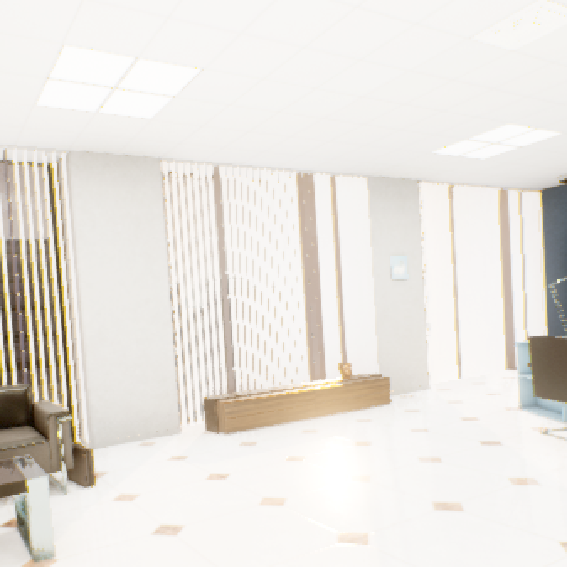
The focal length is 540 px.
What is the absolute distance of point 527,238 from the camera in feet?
33.6

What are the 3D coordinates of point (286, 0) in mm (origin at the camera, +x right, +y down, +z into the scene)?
(-10, -1584, 3319)

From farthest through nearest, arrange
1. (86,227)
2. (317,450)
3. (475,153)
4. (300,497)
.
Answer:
(475,153) > (86,227) > (317,450) > (300,497)

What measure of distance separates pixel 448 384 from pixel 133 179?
218 inches

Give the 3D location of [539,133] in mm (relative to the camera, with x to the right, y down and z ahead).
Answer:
(2740, -1576, 6575)

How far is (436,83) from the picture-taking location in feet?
15.7

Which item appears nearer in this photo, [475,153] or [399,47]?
[399,47]

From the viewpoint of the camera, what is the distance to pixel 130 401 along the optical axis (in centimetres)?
541

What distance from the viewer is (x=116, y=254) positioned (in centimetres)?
550

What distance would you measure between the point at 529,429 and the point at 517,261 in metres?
5.68

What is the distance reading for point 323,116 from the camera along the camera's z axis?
525 cm

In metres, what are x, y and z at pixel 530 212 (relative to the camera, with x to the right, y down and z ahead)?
(4.19, -1.13, 10.19)

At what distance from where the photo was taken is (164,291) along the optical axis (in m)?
5.77

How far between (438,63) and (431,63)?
53 mm

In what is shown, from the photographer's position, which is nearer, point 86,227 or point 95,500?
point 95,500

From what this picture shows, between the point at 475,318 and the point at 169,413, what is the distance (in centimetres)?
8363

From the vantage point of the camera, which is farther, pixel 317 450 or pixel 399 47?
pixel 317 450

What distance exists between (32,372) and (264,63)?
5992 cm

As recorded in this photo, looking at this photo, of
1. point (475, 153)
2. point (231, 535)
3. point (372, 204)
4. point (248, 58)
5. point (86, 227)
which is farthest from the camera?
point (372, 204)

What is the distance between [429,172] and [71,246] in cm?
491

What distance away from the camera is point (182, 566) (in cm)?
250

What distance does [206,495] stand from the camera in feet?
11.7

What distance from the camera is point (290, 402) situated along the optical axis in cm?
599
